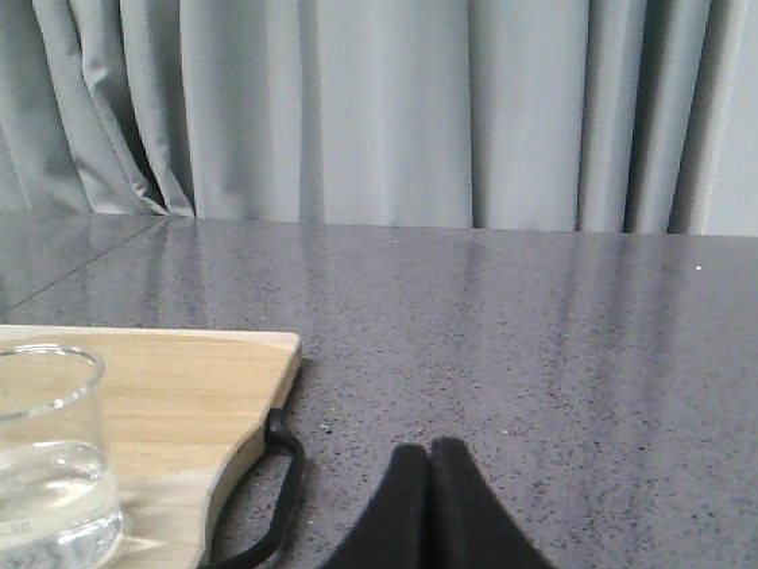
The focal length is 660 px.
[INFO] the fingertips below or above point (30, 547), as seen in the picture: above
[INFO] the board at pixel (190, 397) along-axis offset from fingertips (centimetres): 17.6
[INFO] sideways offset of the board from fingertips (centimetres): 11.2 left
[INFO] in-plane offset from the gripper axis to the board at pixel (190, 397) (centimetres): 11.2 left, then 7.5 down
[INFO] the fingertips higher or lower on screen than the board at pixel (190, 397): lower
